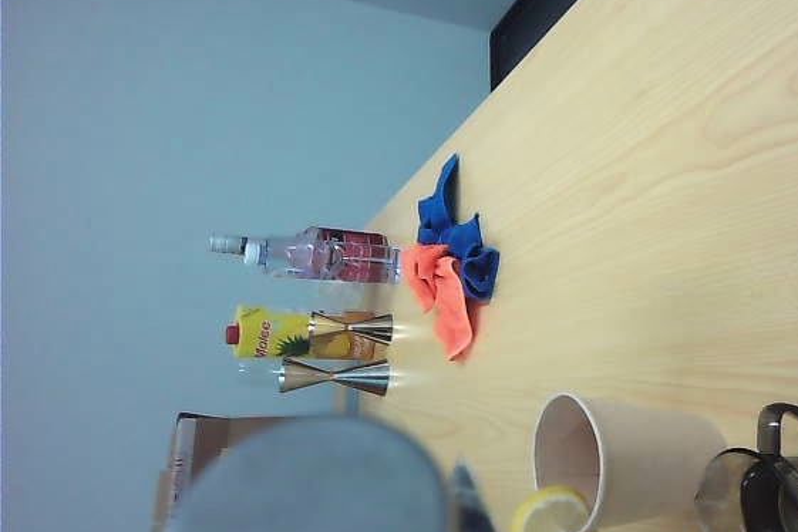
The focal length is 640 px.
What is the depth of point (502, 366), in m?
0.65
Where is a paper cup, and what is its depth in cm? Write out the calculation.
Position in the image: (636, 460)
Edges: (615, 525), (635, 405)
Size in pixels = √((635 − 615)² + (525 − 405)²) = 122 px
Actual size ≈ 6.3 cm
Distance = focal length × actual size / size in pixels = 640 × 6.3 / 122 = 33.0 cm
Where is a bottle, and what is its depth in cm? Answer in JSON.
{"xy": [320, 251], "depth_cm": 100.7}
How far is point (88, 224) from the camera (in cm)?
170.6
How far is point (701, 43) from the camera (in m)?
0.42
